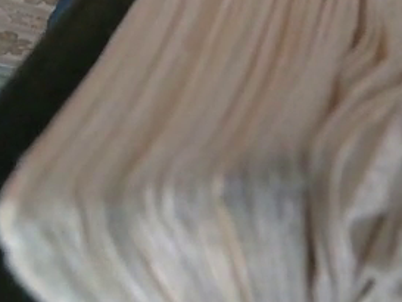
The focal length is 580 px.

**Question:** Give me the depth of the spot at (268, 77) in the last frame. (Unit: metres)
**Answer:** Maybe 0.060 meters.

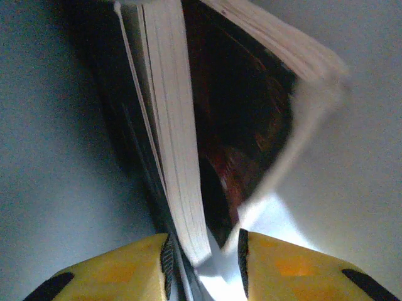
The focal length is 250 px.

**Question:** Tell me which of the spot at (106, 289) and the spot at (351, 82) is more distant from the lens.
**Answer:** Probably the spot at (351, 82).

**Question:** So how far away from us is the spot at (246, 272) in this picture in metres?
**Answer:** It's 0.084 meters away.

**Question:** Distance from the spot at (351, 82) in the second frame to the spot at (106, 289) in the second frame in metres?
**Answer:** Best guess: 0.105 meters.

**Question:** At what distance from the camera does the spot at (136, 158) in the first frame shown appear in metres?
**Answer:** Its depth is about 0.055 meters.

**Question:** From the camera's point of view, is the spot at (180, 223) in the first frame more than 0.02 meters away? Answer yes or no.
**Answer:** Yes

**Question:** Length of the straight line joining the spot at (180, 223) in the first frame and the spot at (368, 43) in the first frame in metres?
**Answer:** Approximately 0.030 meters.

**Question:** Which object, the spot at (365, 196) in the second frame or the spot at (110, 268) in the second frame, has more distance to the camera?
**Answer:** That would be the spot at (365, 196) in the second frame.

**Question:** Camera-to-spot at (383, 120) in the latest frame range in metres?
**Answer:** Its depth is about 0.086 meters.

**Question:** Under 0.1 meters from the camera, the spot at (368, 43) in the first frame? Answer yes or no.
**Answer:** Yes

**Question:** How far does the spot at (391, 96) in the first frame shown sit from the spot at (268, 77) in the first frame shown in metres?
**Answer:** roughly 0.013 meters

